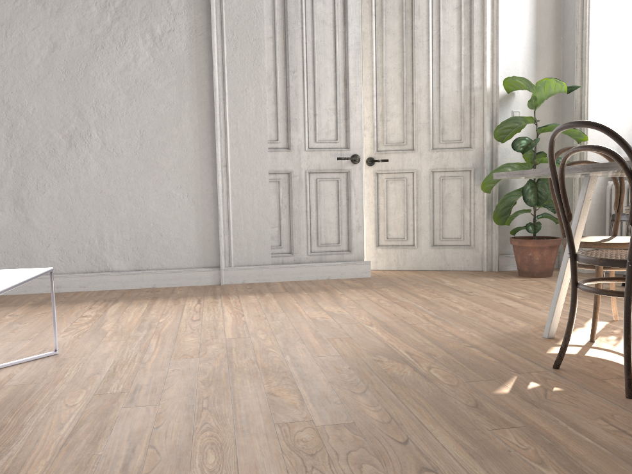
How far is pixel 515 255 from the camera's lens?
4623mm

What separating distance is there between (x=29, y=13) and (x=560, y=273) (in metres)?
4.01

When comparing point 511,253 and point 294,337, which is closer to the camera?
point 294,337

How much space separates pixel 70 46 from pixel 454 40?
3.10m

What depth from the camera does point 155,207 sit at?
14.5 ft

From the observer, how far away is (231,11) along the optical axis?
4441mm

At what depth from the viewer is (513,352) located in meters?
2.42

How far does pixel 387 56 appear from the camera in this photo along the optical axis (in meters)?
5.05

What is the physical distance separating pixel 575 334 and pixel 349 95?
8.92 feet

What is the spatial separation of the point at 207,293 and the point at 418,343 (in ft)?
6.46

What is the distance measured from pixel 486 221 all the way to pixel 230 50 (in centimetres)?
257

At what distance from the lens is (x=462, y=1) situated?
4.86 meters

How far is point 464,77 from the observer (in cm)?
492

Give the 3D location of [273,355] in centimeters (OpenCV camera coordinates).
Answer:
(-18, 52, 246)

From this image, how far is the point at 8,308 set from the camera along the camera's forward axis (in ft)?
12.2

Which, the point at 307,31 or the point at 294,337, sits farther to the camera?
the point at 307,31

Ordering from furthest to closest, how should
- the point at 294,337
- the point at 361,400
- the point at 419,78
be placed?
the point at 419,78
the point at 294,337
the point at 361,400

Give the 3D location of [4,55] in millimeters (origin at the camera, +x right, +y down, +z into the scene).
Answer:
(-2280, -1328, 4174)

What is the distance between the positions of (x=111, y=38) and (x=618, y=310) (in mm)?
3926

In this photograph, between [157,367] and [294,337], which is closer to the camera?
[157,367]

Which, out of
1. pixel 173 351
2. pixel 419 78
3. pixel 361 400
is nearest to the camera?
pixel 361 400

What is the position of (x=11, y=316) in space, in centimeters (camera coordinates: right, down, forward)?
(-185, 48, 344)

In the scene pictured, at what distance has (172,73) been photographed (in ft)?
14.4
